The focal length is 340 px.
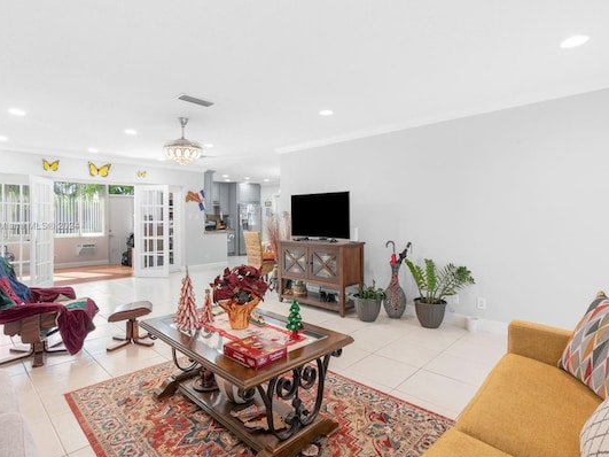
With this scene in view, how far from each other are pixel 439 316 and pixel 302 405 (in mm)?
2193

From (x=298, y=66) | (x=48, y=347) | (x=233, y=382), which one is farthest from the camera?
(x=48, y=347)

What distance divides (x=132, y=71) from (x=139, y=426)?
100 inches

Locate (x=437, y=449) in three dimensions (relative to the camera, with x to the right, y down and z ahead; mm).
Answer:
(447, 743, 1142)

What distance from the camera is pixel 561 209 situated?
10.4 feet

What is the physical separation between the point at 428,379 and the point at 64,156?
6.61 metres

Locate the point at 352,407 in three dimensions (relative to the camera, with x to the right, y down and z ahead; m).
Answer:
(0.31, 1.15, 2.18)

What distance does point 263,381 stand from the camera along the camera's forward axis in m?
1.51

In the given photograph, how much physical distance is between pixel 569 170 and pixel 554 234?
0.60 metres

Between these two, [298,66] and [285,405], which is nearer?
[285,405]

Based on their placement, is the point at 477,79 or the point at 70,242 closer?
the point at 477,79

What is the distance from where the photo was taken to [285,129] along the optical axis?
4.47 meters

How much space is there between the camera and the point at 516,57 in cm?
252

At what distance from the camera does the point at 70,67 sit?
8.40 feet

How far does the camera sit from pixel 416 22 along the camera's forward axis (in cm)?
204

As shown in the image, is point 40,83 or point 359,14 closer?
point 359,14

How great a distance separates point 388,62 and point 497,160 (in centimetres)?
176

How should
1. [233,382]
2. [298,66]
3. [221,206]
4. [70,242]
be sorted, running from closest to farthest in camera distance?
[233,382] < [298,66] < [70,242] < [221,206]

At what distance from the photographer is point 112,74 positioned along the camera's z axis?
8.84 feet

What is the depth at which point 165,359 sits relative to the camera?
9.57ft

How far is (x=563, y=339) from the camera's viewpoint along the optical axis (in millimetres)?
1838

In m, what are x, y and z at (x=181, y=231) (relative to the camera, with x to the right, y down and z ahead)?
(-2.80, 0.06, 7.58)

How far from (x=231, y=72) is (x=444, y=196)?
105 inches
